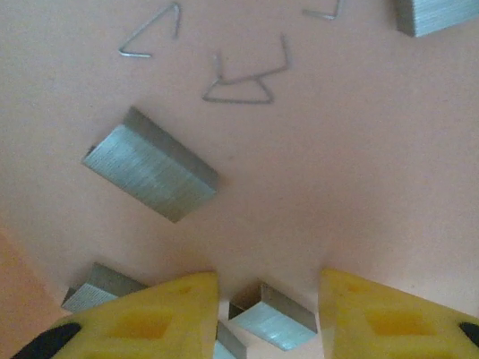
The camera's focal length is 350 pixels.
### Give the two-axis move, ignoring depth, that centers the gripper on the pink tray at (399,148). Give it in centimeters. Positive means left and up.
[-2.7, 4.2]

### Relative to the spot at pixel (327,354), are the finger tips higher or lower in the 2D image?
higher

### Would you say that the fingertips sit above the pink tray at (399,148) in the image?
no

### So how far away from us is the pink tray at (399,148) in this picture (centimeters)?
7.3

